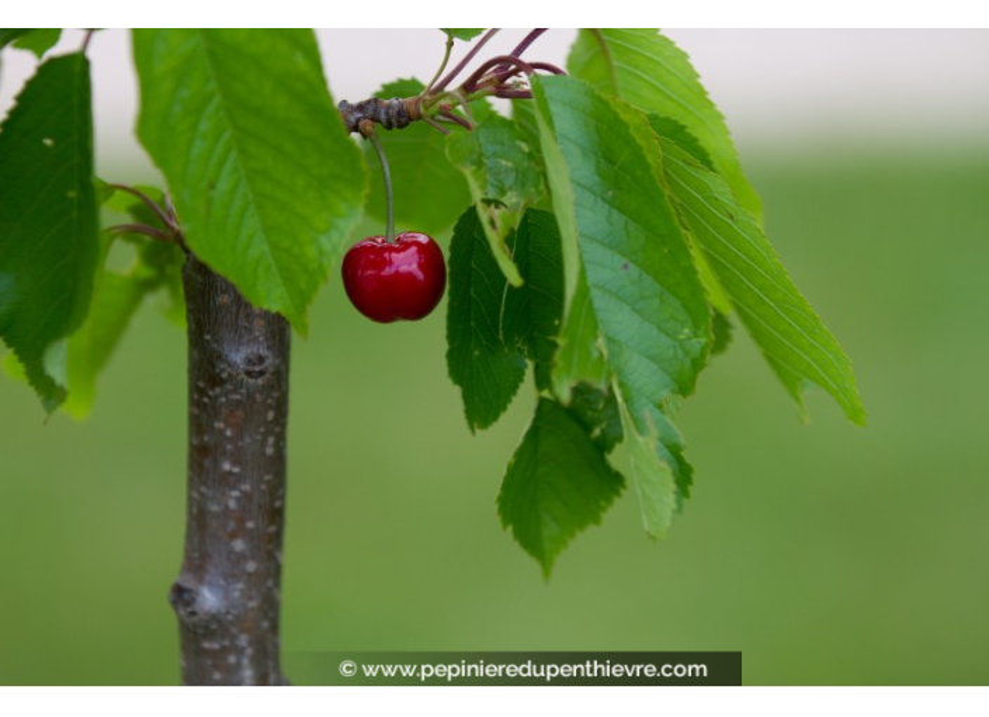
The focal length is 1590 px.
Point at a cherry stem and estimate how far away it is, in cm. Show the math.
Location: (388, 184)
Endpoints: (372, 124), (394, 241)
Size in the image = √((394 - 372)² + (241 - 124)²) = 119 px
Real size ≈ 2.7 cm
Depth = focal length × real size / size in the image = 1590 × 2.7 / 119 = 36.1 cm
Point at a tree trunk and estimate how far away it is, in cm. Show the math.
Location: (232, 484)
Endpoints: (232, 286), (232, 682)
Size in the image = 682 - 286 = 396 px
Real size ≈ 9.9 cm
Depth = focal length × real size / size in the image = 1590 × 9.9 / 396 = 39.8 cm
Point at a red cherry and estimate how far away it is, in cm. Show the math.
Location: (395, 277)
Endpoints: (343, 280), (446, 273)
Size in the image = √((446 - 343)² + (280 - 273)²) = 103 px
Real size ≈ 2.5 cm
Depth = focal length × real size / size in the image = 1590 × 2.5 / 103 = 38.6 cm
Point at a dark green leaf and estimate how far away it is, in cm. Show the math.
Location: (623, 267)
Endpoints: (580, 82), (673, 499)
Size in the image = √((673 - 580)² + (499 - 82)²) = 427 px
Real size ≈ 9.0 cm
Depth = focal length × real size / size in the image = 1590 × 9.0 / 427 = 33.5 cm
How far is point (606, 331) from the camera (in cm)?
33.1
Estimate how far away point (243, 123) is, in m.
0.314
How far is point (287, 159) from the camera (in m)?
0.314
